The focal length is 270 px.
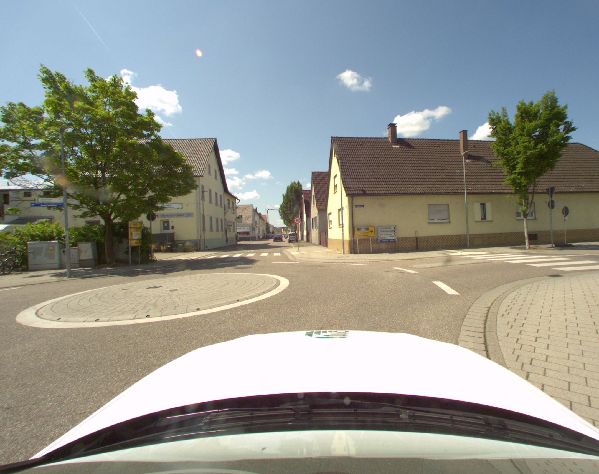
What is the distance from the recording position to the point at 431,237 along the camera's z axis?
17.6 m

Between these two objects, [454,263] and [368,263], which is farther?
[368,263]

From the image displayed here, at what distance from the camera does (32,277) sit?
1340 cm

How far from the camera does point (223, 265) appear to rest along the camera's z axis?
46.0ft

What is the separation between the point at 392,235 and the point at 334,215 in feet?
19.1

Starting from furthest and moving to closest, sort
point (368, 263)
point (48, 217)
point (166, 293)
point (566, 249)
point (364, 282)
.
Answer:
1. point (48, 217)
2. point (566, 249)
3. point (368, 263)
4. point (364, 282)
5. point (166, 293)

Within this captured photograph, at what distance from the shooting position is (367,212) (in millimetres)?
17303

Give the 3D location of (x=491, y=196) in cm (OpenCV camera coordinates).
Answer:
(1375, -286, 1797)

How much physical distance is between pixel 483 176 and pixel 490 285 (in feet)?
52.7

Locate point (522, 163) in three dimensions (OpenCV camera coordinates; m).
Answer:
(13.16, -4.25, 14.56)

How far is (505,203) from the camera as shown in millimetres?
18069

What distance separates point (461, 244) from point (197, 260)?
18.2 meters

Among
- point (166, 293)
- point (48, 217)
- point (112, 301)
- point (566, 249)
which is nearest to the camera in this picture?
point (112, 301)

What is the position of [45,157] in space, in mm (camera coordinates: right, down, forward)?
(-11877, -3721, 13714)

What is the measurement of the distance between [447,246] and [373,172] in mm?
7185

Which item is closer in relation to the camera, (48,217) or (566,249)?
(566,249)

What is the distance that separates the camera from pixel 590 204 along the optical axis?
18658mm

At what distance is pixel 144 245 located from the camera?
57.8 feet

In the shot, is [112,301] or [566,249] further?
[566,249]

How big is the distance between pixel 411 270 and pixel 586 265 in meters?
6.44

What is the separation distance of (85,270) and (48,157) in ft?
18.5

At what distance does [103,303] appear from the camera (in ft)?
20.5

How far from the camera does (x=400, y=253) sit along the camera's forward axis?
16029mm
